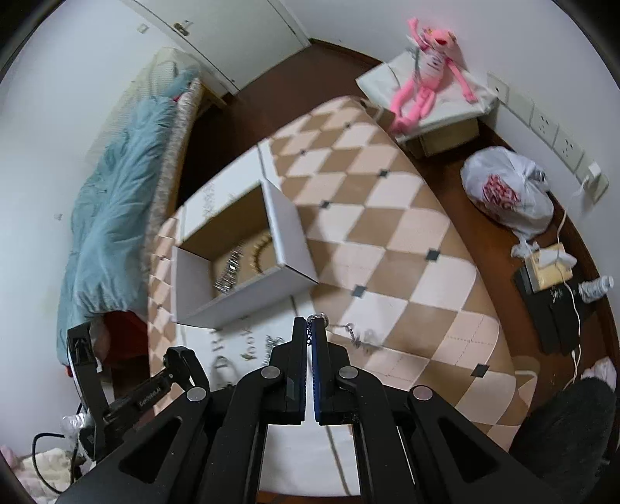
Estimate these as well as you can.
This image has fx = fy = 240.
Q: Who's closer to the camera, point x=216, y=301 or point x=253, y=130? Reply in plain English.
A: Going with point x=216, y=301.
Q: Please compute the straight-line distance between point x=332, y=223 and point x=239, y=77. Reply in plain English.
A: Looks like 94.5 inches.
Q: Tell me the distance from the viewpoint to point x=332, y=223. Reply in plain English.
A: 11.2 inches from the camera.
Q: Roughly how far is point x=216, y=301 from point x=177, y=229 in the actual scene? Reply in plain English.
A: About 13.3 inches, straight-line.
Q: Tell me: point x=177, y=229 or point x=245, y=125, which is nearer the camera? Reply in plain English.
A: Point x=177, y=229 sits closer.
Q: I want the one farther from the camera, point x=239, y=77 or point x=124, y=336. Reply in plain English.
A: Farther: point x=239, y=77
